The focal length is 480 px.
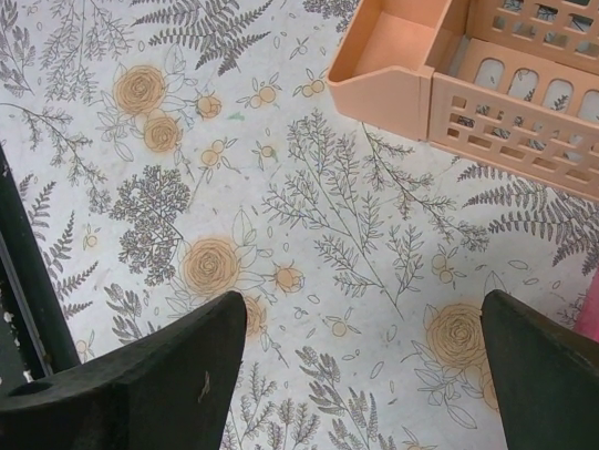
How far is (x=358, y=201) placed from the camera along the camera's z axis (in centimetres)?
32.0

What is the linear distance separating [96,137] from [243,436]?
0.238 metres

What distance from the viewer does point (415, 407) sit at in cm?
28.4

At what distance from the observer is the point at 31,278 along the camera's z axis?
0.367 meters

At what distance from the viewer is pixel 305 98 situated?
345 mm

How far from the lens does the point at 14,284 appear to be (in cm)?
36.8

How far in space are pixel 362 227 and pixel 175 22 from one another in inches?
8.50

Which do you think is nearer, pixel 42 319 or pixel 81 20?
pixel 42 319

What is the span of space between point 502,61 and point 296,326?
22.4 centimetres

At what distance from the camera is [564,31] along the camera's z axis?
0.271 meters

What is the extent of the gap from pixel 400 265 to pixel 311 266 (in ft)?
0.191

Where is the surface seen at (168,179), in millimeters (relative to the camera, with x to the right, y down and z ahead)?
(-91, -32, 356)

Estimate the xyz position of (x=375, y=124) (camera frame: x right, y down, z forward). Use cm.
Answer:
(5.2, -6.8, 32.4)

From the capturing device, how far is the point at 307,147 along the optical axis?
1.104 ft

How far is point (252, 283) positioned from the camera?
1.067 feet

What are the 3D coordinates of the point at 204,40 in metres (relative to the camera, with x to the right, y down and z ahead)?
(-0.069, -0.137, 0.374)

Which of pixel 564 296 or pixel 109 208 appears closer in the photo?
pixel 564 296

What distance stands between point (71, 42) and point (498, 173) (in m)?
0.338

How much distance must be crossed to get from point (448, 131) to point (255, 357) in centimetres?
18.9

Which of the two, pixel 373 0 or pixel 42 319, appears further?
pixel 42 319

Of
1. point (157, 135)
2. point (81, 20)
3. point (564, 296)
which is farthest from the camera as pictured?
point (81, 20)

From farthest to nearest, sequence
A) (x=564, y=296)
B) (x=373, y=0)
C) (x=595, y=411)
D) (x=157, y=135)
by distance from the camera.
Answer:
1. (x=157, y=135)
2. (x=373, y=0)
3. (x=564, y=296)
4. (x=595, y=411)

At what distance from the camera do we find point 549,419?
0.288 feet
